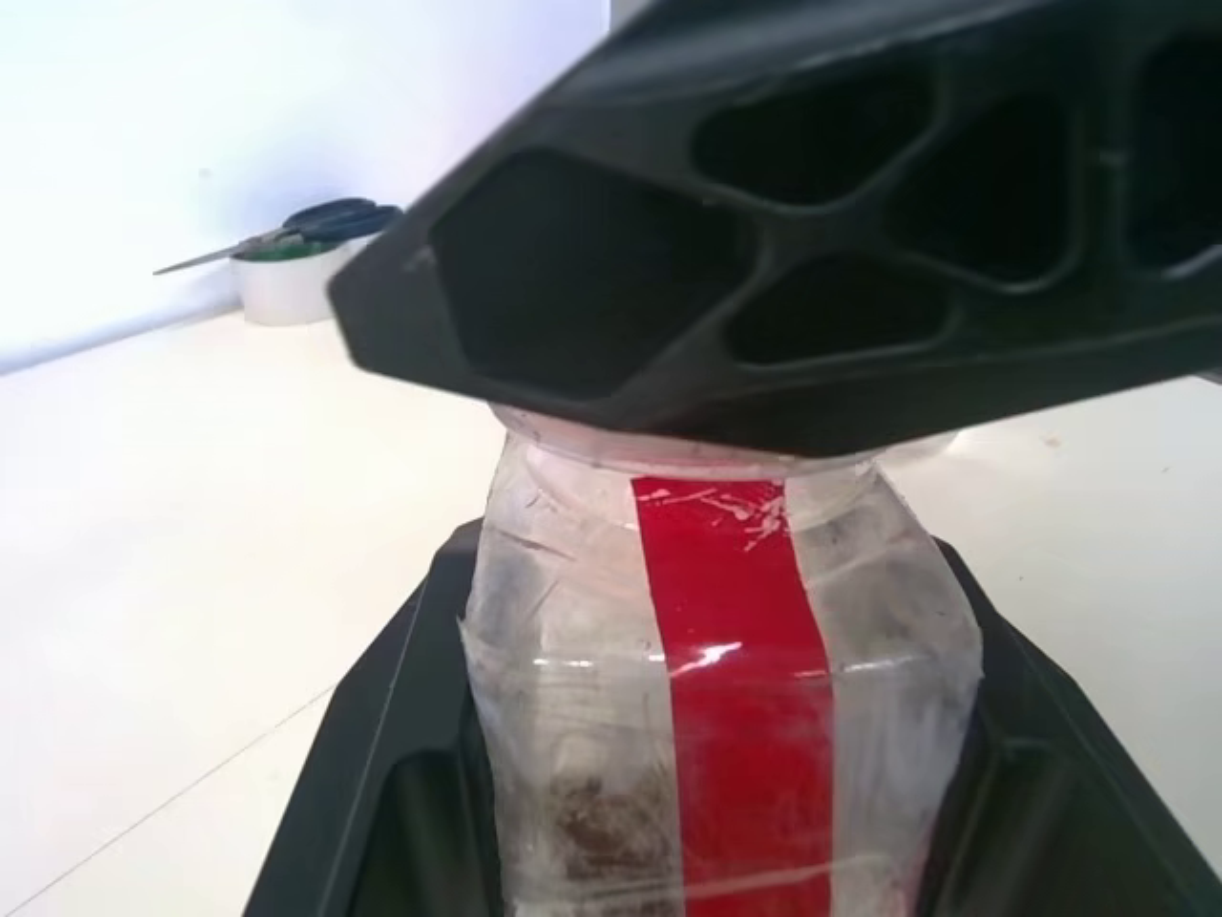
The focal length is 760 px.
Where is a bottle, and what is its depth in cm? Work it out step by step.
Position in the image: (716, 726)
Edges: (468, 657), (965, 726)
Apparent size = √((965 - 468)² + (726 - 657)²) = 502 px
Actual size ≈ 4.1 cm
Depth = focal length · actual size / apparent size = 760 · 4.1 / 502 = 6.2 cm
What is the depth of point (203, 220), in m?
0.544
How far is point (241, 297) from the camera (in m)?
0.547
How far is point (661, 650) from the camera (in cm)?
5.8
